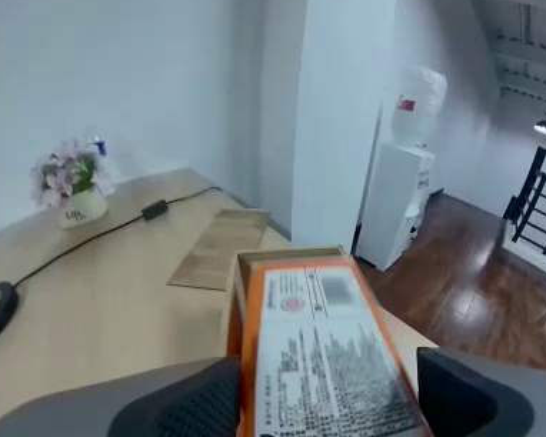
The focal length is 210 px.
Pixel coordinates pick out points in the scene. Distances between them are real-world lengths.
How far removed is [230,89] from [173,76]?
8.47 inches

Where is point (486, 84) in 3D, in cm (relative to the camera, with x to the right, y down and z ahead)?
(315.9, -235.7, 216.2)

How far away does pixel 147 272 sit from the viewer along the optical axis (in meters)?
0.311

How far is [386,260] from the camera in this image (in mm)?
1299

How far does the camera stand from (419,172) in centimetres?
101.9

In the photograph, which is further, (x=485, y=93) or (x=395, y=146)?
(x=485, y=93)

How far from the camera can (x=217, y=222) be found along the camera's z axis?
17.24 inches

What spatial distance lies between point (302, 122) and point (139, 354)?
0.784 meters

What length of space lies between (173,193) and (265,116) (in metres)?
0.506

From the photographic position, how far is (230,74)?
77.9cm

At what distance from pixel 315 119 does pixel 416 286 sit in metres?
1.244

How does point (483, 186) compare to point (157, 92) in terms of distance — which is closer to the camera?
point (157, 92)

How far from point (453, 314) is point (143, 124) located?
5.962 ft

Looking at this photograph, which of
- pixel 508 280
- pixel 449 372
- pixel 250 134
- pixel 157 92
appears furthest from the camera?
pixel 508 280

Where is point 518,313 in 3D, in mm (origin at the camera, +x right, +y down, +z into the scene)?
(1799, 660, 847)

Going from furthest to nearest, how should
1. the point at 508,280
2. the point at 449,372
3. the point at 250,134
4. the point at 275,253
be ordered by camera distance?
the point at 508,280
the point at 250,134
the point at 275,253
the point at 449,372

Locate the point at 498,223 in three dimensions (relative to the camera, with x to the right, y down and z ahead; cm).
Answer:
(335.4, -6.6, 217.5)

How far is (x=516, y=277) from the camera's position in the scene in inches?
45.95

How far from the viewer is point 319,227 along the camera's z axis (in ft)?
3.454

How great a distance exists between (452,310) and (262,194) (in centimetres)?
137.3

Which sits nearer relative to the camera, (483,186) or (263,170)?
(263,170)

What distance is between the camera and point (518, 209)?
184.7 centimetres

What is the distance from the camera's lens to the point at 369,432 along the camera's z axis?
0.165ft
